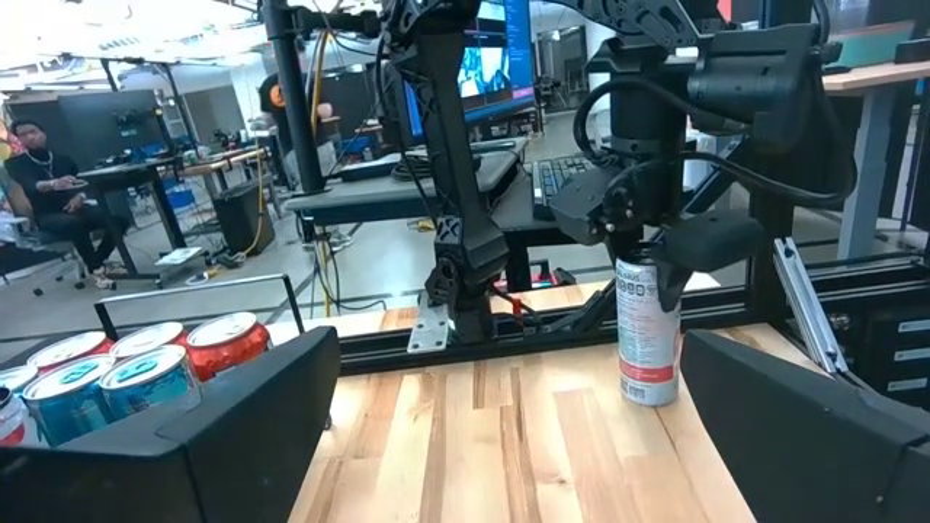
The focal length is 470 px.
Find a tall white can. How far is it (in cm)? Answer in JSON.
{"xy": [647, 326], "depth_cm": 43.4}
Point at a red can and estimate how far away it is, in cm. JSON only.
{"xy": [89, 343], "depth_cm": 39.7}
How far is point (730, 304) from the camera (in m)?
0.62
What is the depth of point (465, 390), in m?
0.54
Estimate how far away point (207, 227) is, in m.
4.37
